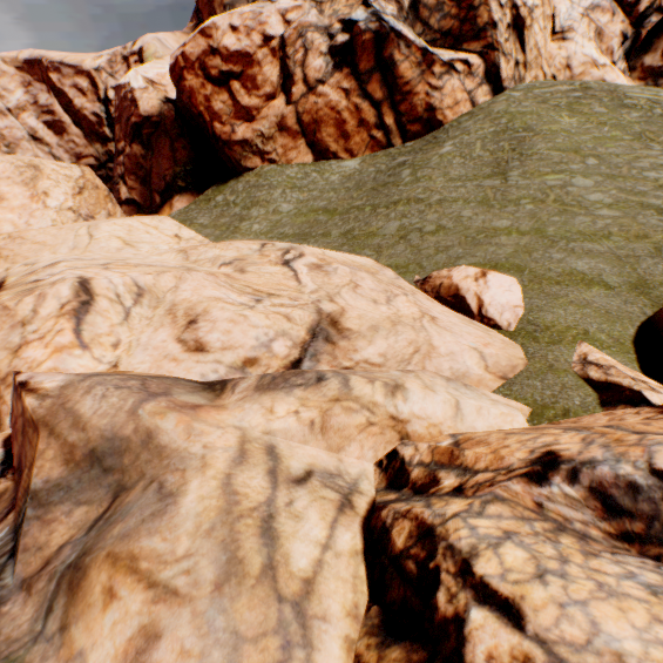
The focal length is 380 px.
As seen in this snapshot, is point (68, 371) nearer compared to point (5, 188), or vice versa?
point (68, 371)

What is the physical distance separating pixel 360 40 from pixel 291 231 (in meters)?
16.5

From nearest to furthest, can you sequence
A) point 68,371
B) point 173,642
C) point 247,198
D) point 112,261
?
point 173,642 < point 68,371 < point 112,261 < point 247,198

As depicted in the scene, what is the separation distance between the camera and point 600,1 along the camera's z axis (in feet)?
131

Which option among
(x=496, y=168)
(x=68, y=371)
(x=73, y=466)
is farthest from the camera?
(x=496, y=168)

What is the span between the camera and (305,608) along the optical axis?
361 cm

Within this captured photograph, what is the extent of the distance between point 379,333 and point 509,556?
264 inches

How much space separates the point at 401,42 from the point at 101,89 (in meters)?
36.4

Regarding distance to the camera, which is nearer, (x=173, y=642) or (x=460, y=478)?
(x=173, y=642)

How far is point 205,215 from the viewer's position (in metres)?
28.7

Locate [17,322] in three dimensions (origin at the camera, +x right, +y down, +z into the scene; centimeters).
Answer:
(-707, -20, 831)

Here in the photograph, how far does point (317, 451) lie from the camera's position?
20.6 ft

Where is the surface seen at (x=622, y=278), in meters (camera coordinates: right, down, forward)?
(8.72, -1.56, 11.52)

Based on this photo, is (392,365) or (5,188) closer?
(392,365)

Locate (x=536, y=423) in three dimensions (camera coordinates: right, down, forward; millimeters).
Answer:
(4312, 1937, 7914)

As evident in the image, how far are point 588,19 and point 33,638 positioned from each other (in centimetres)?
5695

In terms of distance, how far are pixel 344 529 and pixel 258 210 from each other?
25.4 meters

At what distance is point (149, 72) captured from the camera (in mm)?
36829

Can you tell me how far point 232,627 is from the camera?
3.29 m

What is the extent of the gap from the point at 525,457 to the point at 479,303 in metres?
7.68

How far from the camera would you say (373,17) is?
1100 inches

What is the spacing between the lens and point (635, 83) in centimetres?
4427

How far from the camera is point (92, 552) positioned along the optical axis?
4009 mm
